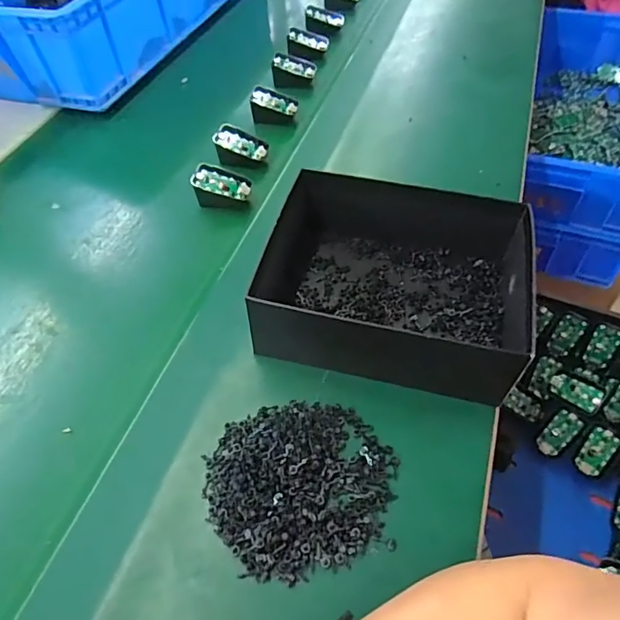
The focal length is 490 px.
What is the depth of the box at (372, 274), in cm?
49.5
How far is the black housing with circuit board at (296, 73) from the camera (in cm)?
77.4
